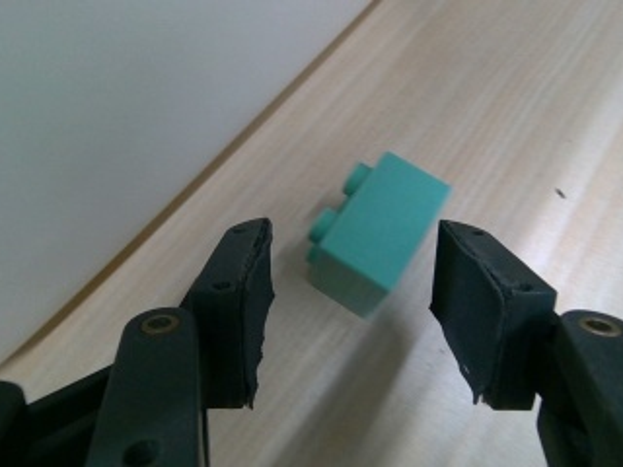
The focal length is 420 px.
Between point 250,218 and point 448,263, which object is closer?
point 448,263

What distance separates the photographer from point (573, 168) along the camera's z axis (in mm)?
144

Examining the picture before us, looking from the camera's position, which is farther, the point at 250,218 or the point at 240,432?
the point at 250,218

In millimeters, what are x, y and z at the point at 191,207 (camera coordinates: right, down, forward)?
(-37, -8, 129)

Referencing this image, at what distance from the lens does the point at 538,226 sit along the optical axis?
134 millimetres

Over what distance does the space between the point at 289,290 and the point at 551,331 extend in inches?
2.74

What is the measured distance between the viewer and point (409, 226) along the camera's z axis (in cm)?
8.7

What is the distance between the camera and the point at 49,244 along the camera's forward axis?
0.285 ft

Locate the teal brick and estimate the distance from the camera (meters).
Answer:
(380,230), 0.087 meters

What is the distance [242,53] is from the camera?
0.101m

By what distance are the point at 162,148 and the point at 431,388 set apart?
3.64 inches

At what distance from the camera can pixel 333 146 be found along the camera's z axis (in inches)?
5.54

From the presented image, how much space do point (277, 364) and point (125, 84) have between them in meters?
0.077

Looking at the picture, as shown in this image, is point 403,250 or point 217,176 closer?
point 403,250

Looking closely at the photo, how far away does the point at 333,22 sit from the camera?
5.29 inches

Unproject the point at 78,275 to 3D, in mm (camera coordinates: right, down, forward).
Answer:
(-57, 10, 104)

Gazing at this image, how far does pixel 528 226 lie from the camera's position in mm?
134

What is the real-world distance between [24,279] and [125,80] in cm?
4.7
